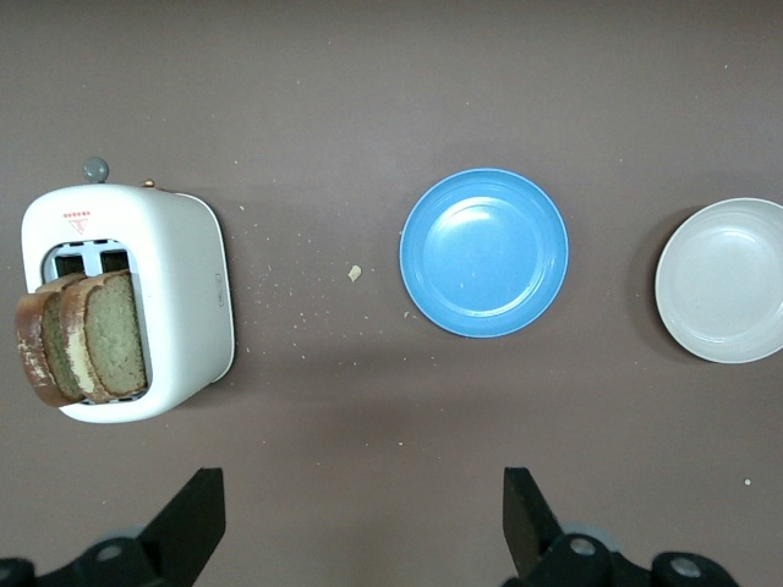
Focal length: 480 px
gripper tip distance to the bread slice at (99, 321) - 32.6 cm
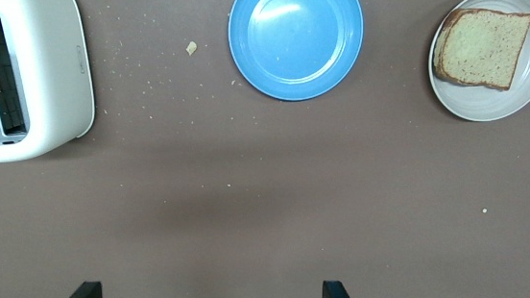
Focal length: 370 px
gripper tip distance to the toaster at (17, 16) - 37.8 cm
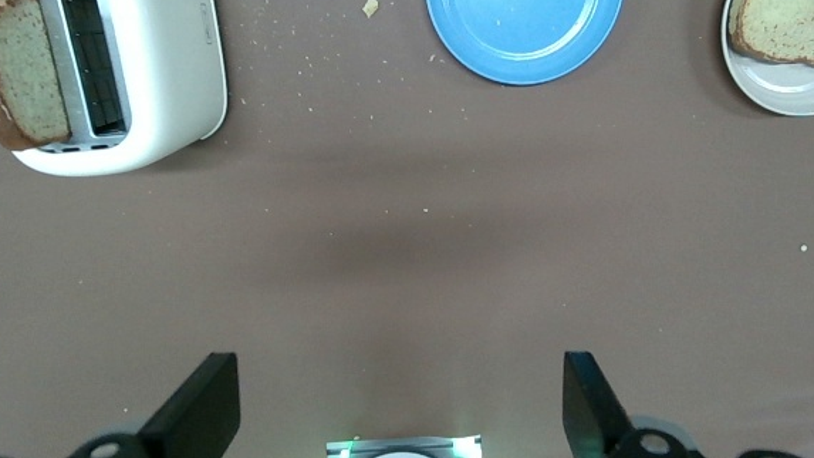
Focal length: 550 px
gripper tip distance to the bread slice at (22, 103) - 35.3 cm
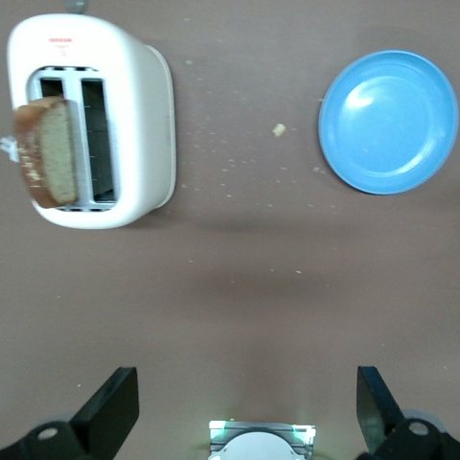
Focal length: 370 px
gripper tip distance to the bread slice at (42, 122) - 31.4 cm
